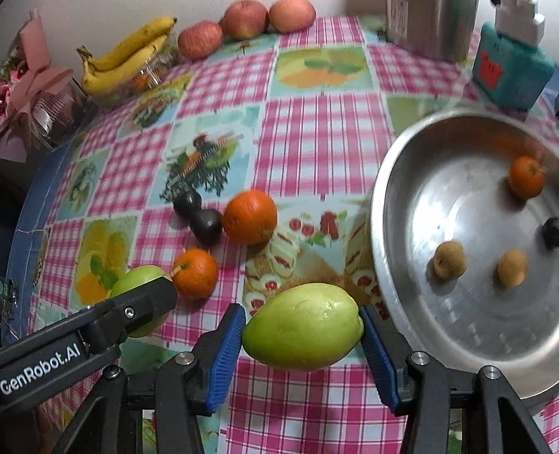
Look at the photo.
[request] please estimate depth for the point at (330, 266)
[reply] 6.9 inches.
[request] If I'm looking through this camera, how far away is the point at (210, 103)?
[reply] 11.0 inches.
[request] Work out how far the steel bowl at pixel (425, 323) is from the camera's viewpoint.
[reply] 5.3 inches.
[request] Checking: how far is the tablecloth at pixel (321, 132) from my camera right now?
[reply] 8.7 inches.
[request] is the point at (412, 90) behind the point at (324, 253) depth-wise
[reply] Yes.
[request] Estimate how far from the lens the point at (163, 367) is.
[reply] 2.6 inches.
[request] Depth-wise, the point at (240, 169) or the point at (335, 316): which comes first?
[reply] The point at (335, 316).
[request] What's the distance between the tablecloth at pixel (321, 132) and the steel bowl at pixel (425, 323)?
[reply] 7.0 inches.
